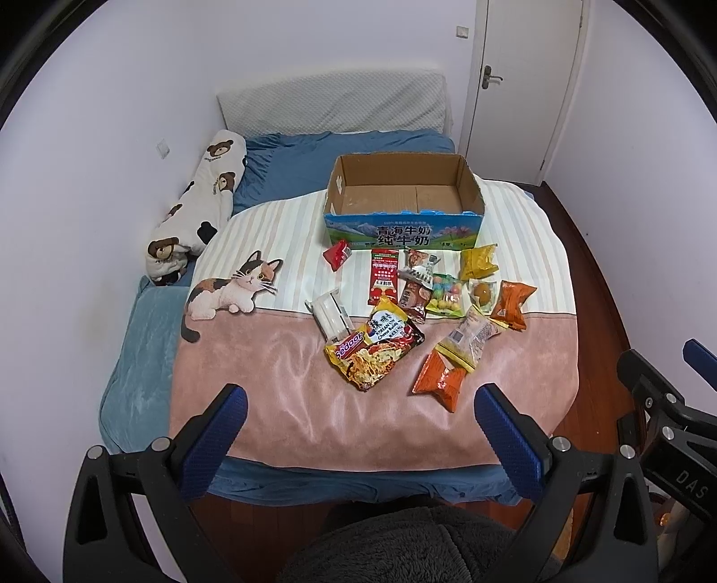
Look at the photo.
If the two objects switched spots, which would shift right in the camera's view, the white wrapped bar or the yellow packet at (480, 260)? the white wrapped bar
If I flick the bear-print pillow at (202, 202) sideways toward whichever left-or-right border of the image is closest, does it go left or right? left
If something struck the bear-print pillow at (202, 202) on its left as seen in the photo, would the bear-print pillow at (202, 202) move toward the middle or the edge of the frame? the middle
